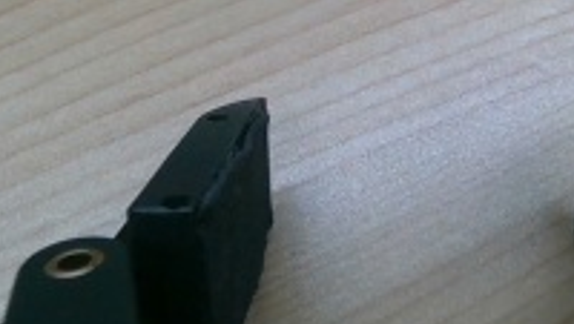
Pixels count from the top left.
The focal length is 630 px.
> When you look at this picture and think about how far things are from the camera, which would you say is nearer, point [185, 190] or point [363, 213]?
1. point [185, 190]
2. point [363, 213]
1
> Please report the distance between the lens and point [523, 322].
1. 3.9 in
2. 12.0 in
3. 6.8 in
1
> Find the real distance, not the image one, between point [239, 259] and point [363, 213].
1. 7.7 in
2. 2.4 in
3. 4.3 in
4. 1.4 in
4
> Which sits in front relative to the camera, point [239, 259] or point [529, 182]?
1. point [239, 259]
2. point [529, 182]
1
